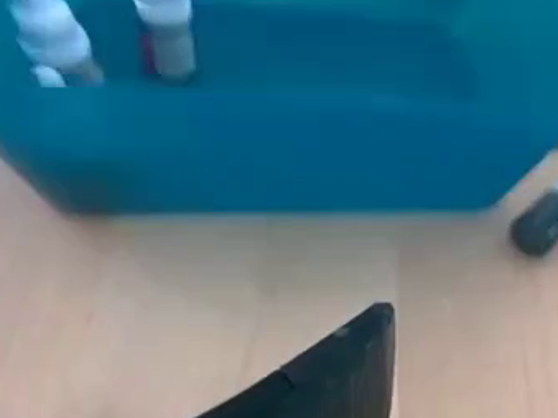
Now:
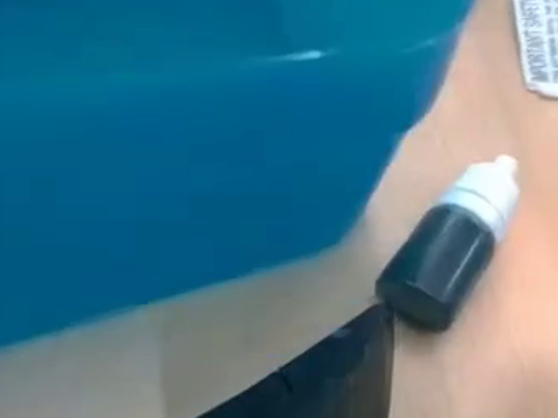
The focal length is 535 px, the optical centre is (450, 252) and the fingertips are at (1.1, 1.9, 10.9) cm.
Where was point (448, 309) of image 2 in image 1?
[547, 247]
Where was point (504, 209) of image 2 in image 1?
out of view
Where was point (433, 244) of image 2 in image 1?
[545, 210]
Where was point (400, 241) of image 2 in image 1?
[523, 209]
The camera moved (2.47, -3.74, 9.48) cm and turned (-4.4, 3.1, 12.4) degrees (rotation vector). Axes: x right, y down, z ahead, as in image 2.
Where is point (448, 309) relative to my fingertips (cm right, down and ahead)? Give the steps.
Match in image 1: (547, 247)
Lens distortion: small
Corrected for the turn = (547, 247) rotated by (4.4, -3.1, -12.4) degrees = (510, 189)
Parallax in y = 189 - 309 = -120 px
Pixels from centre = 189 - 252 = -63 px
Depth = (focal length · move down - pixels from centre · move ahead) / parallax = (535 · (-3.74) - (-63) · 9.48) / (-120) = (-2000.9 - (-597.24)) / (-120) = -1403.66 / (-120) = 11.7 cm
Right of the camera = (x - centre x) · depth / focal length = (448 - 450) · 11.7 / 535 = 0.0 cm
Down from the camera = (y - centre y) · depth / focal length = (309 - 252) · 11.7 / 535 = 1.2 cm
Offset = (right, down, depth) - fingertips = (0.0, 1.2, 11.7) - (1.1, 1.9, 10.9) = (-1.1, -0.7, 0.8) cm
Would closing now pinch that exact spot? maybe
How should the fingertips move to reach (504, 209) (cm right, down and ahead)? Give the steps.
Match in image 1: out of view, so can't triangulate
Depth ≈ 12.4 cm
Right of the camera = (x - centre x) · depth / focal length = (504 - 450) · 12.4 / 535 = 1.3 cm
Down from the camera = (y - centre y) · depth / focal length = (209 - 252) · 12.4 / 535 = -1.0 cm
Offset = (right, down, depth) - fingertips = (1.3, -1.0, 12.4) - (1.1, 1.9, 10.9) = (0.2, -2.9, 1.5) cm
Would closing now pinch that exact spot? no
